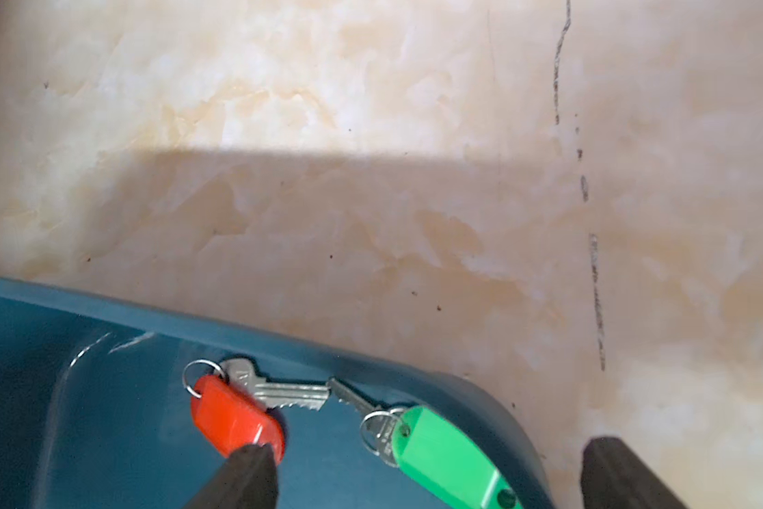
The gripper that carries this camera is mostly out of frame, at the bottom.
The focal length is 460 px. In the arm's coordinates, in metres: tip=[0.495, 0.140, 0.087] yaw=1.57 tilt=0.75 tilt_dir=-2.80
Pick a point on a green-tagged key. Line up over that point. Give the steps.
Green-tagged key: at (412, 438)
Spot straight below the gripper: (487, 419)
Gap right in the image ≈ -0.026 m
Gap up in the image ≈ -0.006 m
Image right, in the arm's axes = (cos(yaw), sin(yaw)) = (cos(1.57), sin(1.57)) = (0.001, 1.000)
Image up, in the arm's axes = (-sin(yaw), cos(yaw)) = (-1.000, 0.001)
Move = gap right × image right + gap up × image up = -0.026 × (0.001, 1.000) + (-0.006) × (-1.000, 0.001) = (0.006, -0.026) m
Target = tip + move = (0.495, 0.140) + (0.006, -0.026) = (0.501, 0.114) m
Distance to move = √(0.006² + (-0.026)²) = 0.027 m
Already lined up (within 0.02 m)? 0.027 ≥ 0.02, so no
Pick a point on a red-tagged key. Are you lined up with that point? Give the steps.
Red-tagged key: at (230, 418)
Spot straight below the gripper: (487, 419)
Gap right in the image ≈ -0.102 m
Gap up in the image ≈ -0.004 m
Image right, in the arm's axes = (cos(yaw), sin(yaw)) = (cos(1.57), sin(1.57)) = (0.001, 1.000)
Image up, in the arm's axes = (-sin(yaw), cos(yaw)) = (-1.000, 0.001)
Move = gap right × image right + gap up × image up = -0.102 × (0.001, 1.000) + (-0.004) × (-1.000, 0.001) = (0.004, -0.102) m
Target = tip + move = (0.495, 0.140) + (0.004, -0.102) = (0.499, 0.038) m
Distance to move = √(0.004² + (-0.102)²) = 0.102 m
Lined up (within 0.02 m)? 0.102 ≥ 0.02, so no
